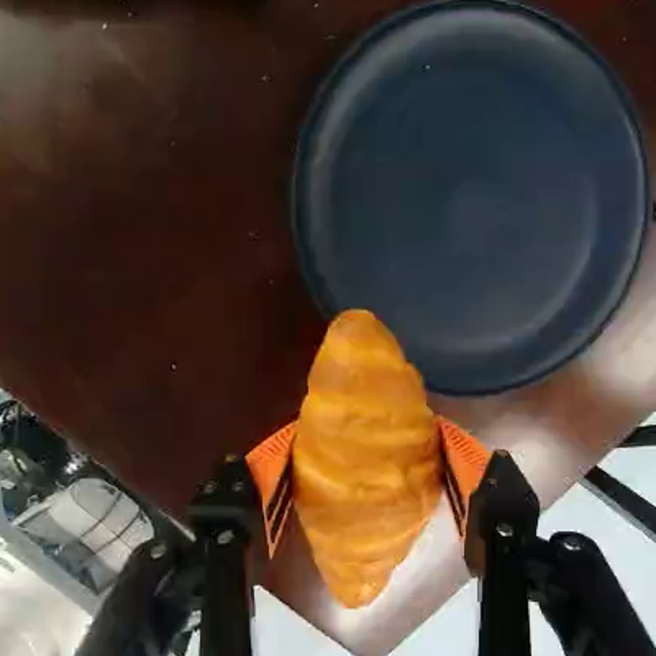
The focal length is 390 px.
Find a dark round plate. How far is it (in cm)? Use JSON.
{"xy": [473, 179], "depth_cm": 28.0}
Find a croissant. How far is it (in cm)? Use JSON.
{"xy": [366, 450], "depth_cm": 15.2}
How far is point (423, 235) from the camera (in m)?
0.282
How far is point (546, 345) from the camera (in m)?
0.306
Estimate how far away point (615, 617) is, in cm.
9.7
